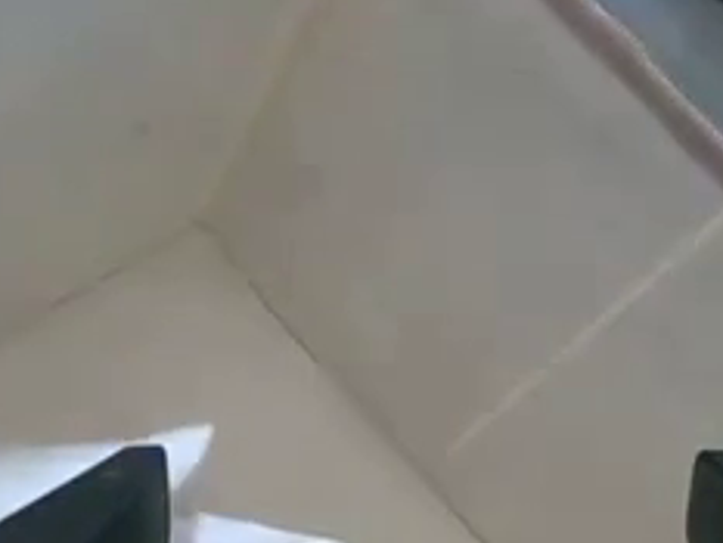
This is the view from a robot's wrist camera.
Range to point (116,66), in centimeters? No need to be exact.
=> About 28 cm.
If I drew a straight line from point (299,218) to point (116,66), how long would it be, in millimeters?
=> About 121 mm.
